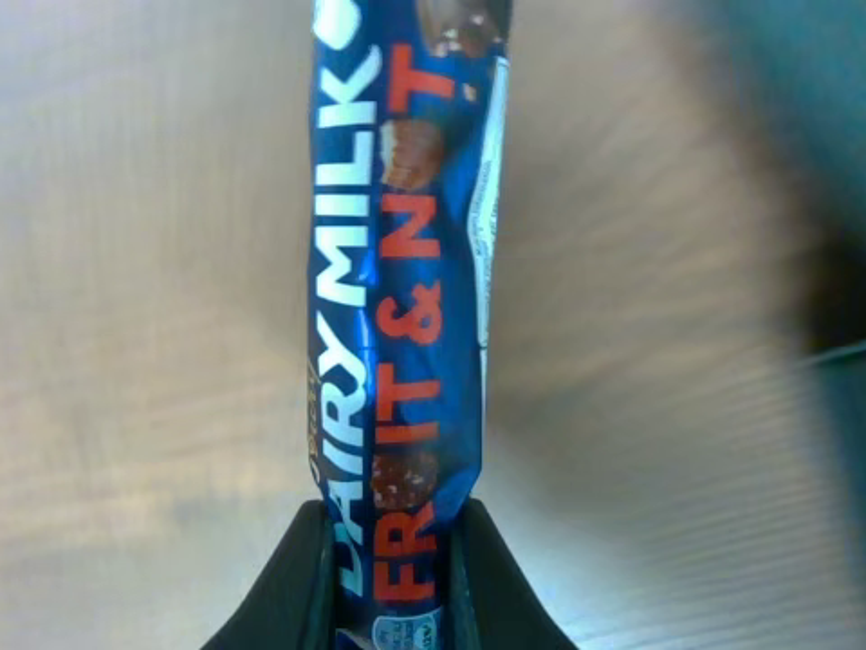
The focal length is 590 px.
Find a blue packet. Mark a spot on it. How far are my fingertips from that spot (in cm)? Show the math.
Where the fingertips would meet: at (381, 533), depth ≈ 9.5 cm
Blue packet: at (408, 92), depth ≈ 7.0 cm
Forward = object depth - fingertip depth = 7.0 - 9.5 = -2.5 cm
Right of the fingertips ≈ 0.4 cm
Down from the fingertips ≈ -6.2 cm
Distance = √(forward² + right² + down²) = √((-2.5)² + 0.4² + (-6.2)²) = 6.7 cm
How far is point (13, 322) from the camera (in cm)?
25.4
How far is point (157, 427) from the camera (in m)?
0.235
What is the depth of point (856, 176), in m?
0.210
